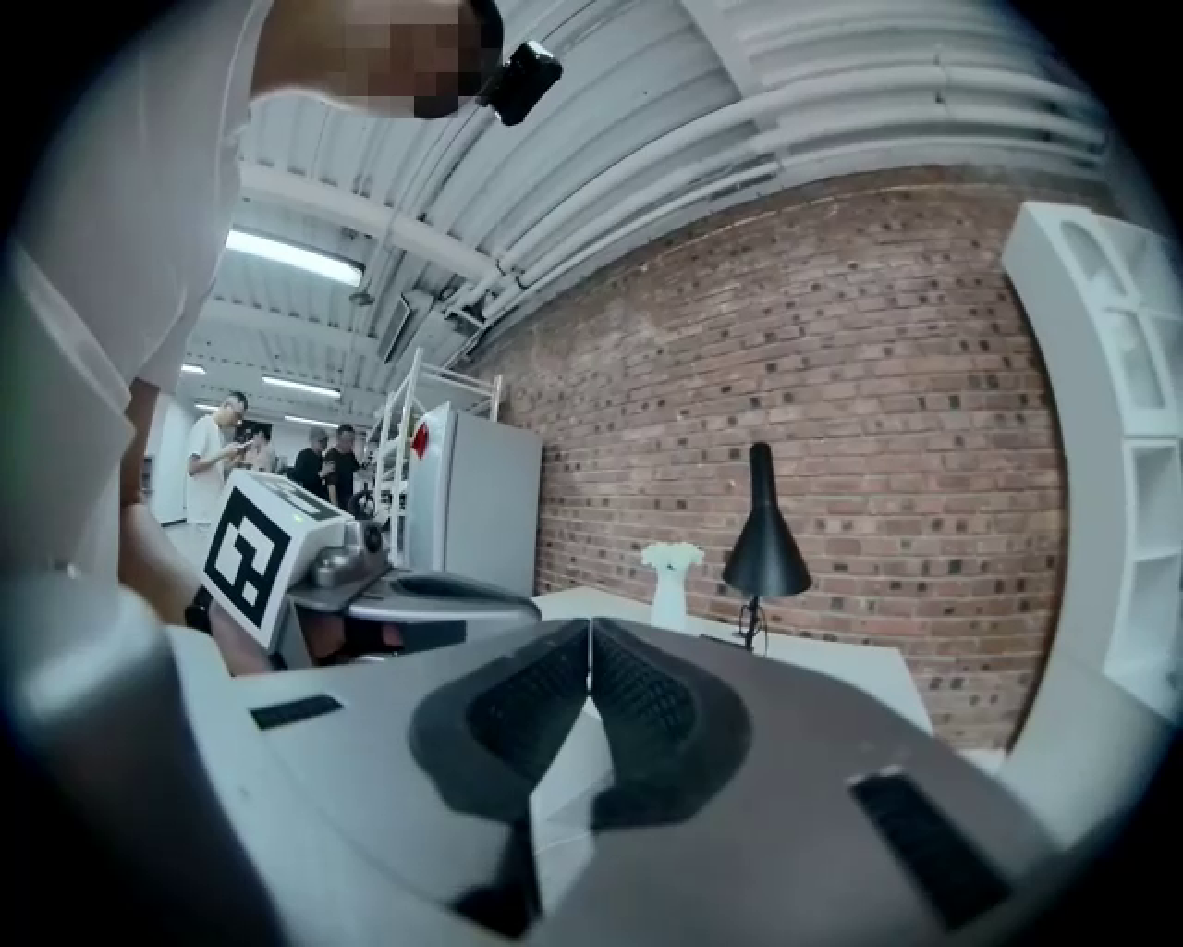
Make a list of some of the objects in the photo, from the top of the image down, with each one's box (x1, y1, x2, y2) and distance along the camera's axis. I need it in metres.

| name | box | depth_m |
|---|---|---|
| white metal rack | [373, 348, 503, 566] | 1.855 |
| grey refrigerator | [405, 403, 542, 596] | 1.168 |
| black desk lamp | [723, 442, 811, 651] | 0.366 |
| white vase | [651, 564, 689, 633] | 0.639 |

